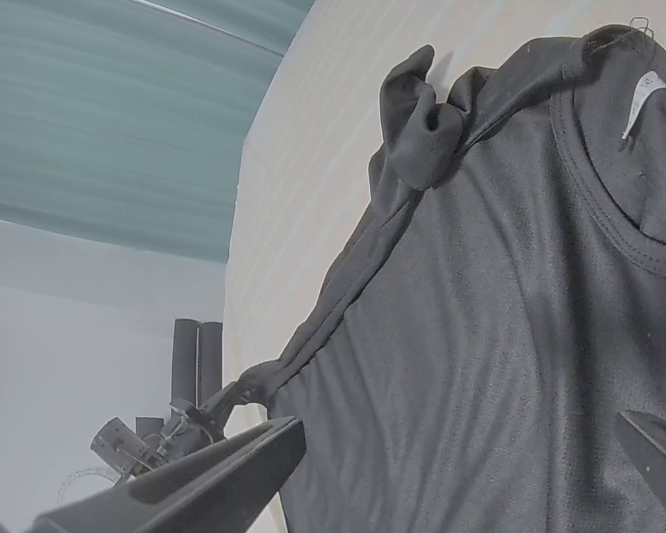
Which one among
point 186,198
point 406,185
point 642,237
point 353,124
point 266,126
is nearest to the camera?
point 642,237

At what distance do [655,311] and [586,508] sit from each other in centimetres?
9.0

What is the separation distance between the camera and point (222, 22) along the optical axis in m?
1.267

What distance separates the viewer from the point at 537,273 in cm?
13.9

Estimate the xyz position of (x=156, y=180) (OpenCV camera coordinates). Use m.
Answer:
(-1.036, -0.469, 1.947)

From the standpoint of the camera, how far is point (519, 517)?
0.417ft

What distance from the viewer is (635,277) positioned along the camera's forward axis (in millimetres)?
99

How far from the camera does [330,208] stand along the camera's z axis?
0.403 meters

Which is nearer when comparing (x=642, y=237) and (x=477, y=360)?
(x=642, y=237)

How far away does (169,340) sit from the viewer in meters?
2.425

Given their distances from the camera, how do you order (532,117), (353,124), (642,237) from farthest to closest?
(353,124)
(532,117)
(642,237)

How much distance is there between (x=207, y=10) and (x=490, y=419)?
5.442ft

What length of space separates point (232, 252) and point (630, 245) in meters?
1.056

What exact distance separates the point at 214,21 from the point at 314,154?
1.236 metres

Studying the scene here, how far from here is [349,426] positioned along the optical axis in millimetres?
288

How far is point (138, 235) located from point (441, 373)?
254.8cm

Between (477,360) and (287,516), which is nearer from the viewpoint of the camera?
(477,360)

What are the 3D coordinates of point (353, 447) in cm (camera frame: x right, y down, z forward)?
(1.0, 15.4, 27.8)

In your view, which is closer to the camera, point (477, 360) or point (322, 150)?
point (477, 360)

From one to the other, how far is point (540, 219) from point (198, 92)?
1.768 metres

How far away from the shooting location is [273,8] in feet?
4.054

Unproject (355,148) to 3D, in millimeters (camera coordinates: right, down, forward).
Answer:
(21, -131, 375)

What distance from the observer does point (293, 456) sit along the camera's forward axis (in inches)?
3.79
